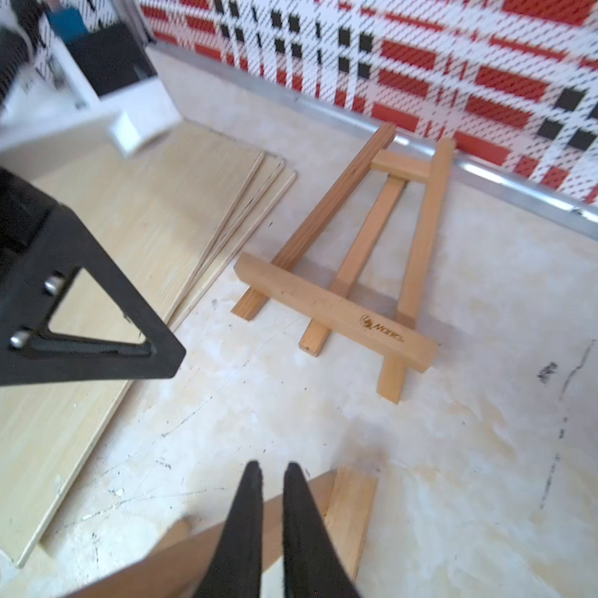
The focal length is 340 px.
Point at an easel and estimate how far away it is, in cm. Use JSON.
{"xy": [385, 335], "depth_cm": 27.7}
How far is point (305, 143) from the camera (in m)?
0.452
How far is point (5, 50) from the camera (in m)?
0.127
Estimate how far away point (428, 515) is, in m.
0.261
